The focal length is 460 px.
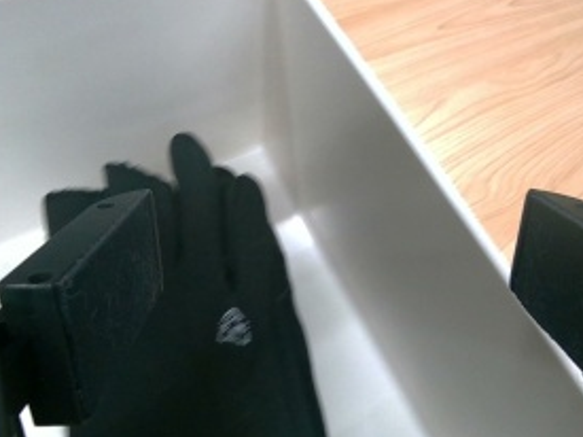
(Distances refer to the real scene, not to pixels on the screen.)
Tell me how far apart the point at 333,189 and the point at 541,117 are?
21.5 centimetres

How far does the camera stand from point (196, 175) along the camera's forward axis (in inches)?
11.11

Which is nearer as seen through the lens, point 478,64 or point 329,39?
point 329,39

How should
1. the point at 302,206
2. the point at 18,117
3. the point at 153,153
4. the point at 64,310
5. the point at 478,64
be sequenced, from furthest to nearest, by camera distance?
the point at 478,64 → the point at 302,206 → the point at 153,153 → the point at 18,117 → the point at 64,310

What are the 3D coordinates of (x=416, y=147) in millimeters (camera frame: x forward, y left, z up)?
(145, -40, 23)

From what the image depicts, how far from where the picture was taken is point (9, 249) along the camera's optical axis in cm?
26.5

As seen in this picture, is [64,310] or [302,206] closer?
[64,310]

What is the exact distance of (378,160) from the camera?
0.559 feet

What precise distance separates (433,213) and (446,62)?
25.2 cm

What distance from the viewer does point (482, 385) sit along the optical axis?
0.541 ft

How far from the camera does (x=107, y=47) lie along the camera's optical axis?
188 millimetres

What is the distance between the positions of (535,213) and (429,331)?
10.7 centimetres

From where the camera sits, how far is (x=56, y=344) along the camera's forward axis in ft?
0.226

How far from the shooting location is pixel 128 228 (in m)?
0.089

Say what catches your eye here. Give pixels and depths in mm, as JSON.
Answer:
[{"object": "black glove", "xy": [219, 329], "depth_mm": 251}, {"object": "white bin", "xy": [410, 183], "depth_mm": 156}]

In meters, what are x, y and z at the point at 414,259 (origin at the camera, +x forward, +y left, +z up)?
(0.175, -0.047, -0.016)

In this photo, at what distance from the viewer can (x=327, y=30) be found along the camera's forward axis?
16.5 cm

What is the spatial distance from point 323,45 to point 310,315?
14.9 centimetres
